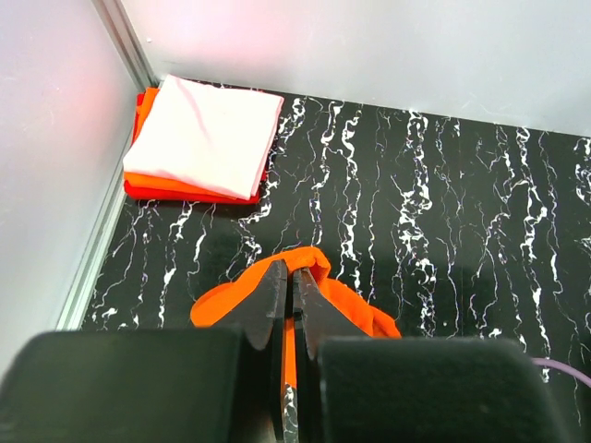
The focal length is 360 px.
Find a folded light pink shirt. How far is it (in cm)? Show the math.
Pixel: (208, 129)
Edge pixels: (146, 120), (269, 149)
Span in the image = √((269 − 146)² + (149 − 120)²) = 126 px
Real span ≈ 21.5 cm
Distance from the camera = focal length × real span / span in the image = 360 × 21.5 / 126 = 61.4 cm
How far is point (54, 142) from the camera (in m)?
0.51
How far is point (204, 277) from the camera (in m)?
0.58
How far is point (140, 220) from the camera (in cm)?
61.1
